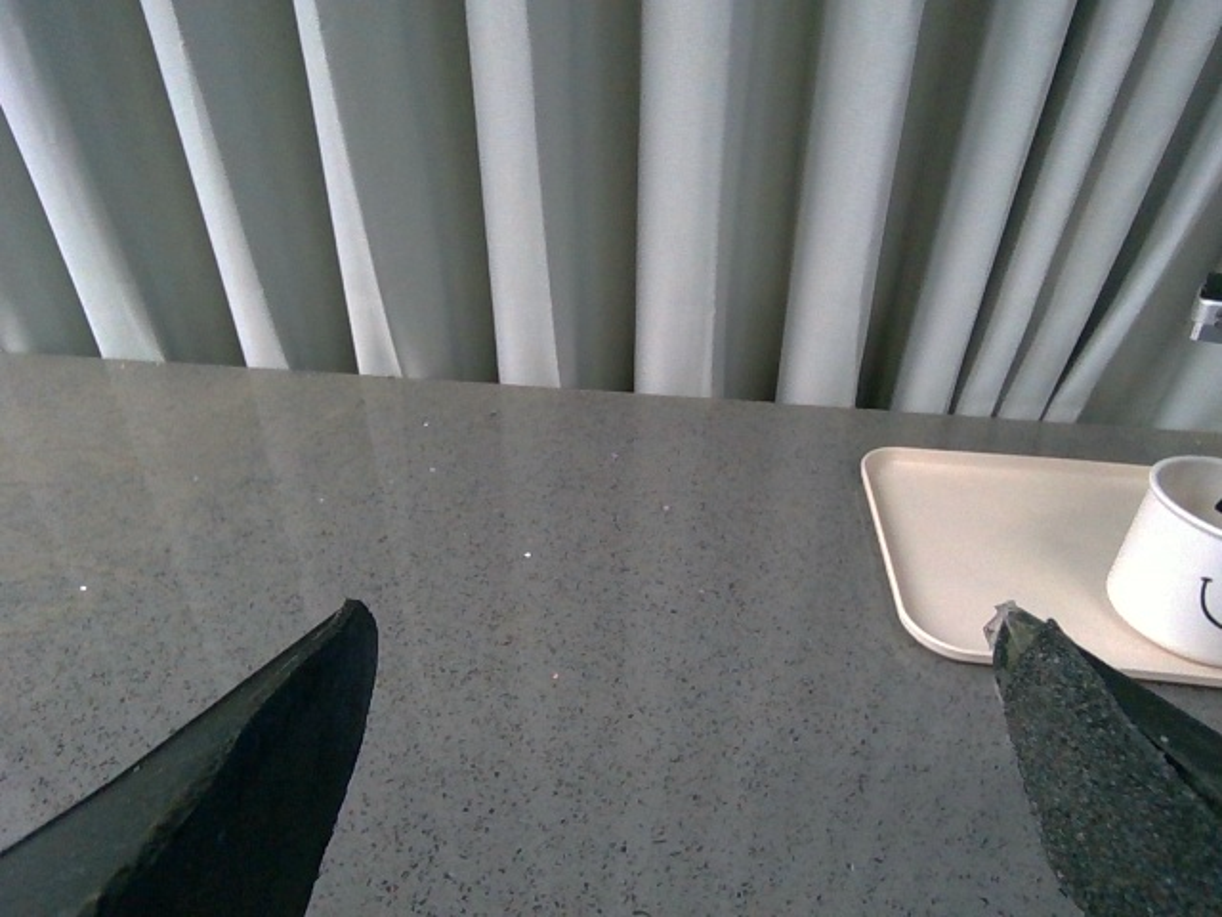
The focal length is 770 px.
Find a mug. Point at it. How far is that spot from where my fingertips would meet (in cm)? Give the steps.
Where the fingertips would meet: pixel (676, 630), depth ≈ 10.2 cm
Mug: pixel (1175, 562), depth ≈ 39.3 cm
Ahead = object depth − fingertip depth = 39.3 − 10.2 = 29.1 cm
Right of the fingertips ≈ 28.6 cm
Down from the fingertips ≈ 2.7 cm
Total distance = √(ahead² + right² + down²) = √(29.1² + 28.6² + 2.7²) = 40.9 cm
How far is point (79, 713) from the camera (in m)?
0.39
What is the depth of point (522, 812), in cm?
34.0
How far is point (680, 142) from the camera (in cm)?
57.6
